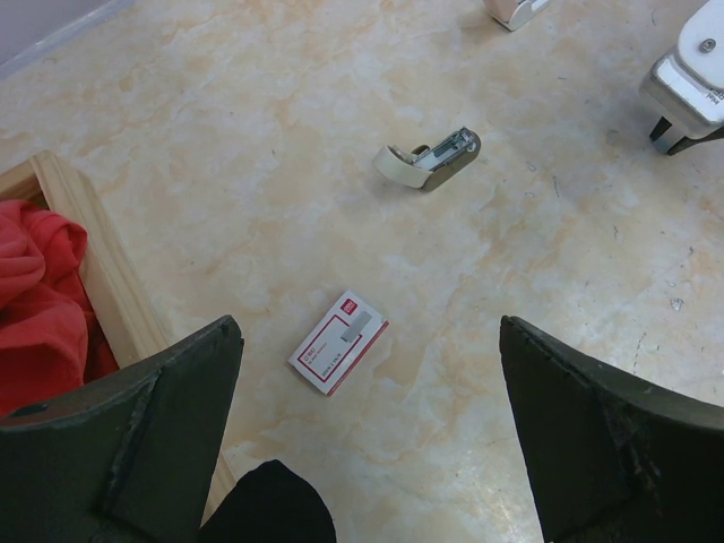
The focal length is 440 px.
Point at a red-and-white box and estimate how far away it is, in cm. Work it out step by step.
Location: (353, 325)
Endpoints: (307, 380), (368, 305)
Size in pixels = sqrt((368 - 307)^2 + (380 - 305)^2) = 97 px
True size: about 6.8 cm
Distance = focal length * true size / size in pixels = 440 * 6.8 / 97 = 30.8 cm
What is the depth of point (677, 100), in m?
0.199
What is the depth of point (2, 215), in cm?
28.2
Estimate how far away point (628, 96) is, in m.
0.364
